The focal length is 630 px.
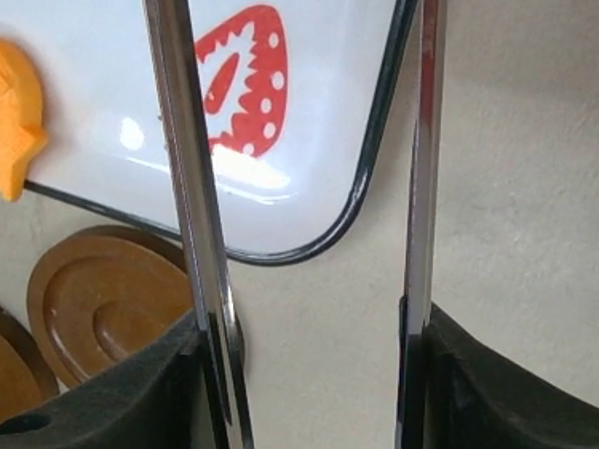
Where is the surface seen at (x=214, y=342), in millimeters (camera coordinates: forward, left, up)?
(118, 16, -22)

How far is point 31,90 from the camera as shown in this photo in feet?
0.813

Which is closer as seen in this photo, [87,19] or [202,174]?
[202,174]

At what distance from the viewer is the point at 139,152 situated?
0.842 ft

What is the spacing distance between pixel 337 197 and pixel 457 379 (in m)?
0.139

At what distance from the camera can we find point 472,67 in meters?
0.207

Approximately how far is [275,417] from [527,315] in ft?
0.432

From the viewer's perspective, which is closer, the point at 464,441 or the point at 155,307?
the point at 464,441

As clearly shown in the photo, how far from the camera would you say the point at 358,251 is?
0.249 meters

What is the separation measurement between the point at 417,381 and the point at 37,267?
0.228m

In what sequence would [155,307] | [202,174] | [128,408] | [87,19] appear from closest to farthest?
[128,408]
[202,174]
[87,19]
[155,307]

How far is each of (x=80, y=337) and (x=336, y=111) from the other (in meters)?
0.175

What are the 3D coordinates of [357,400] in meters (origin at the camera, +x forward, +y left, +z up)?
(0.281, -0.026, -0.079)

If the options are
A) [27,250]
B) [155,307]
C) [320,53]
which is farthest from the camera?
[27,250]

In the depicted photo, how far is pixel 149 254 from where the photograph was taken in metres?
0.268

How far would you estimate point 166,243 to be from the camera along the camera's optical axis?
0.894 feet

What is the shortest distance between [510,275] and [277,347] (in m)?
0.108

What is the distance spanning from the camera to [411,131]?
0.731ft

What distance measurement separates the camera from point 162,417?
0.083 m

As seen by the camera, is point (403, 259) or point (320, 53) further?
point (403, 259)

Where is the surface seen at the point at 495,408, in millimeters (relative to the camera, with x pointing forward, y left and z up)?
(78, -25, -23)

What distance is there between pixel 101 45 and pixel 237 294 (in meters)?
0.115

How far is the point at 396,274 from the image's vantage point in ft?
0.814
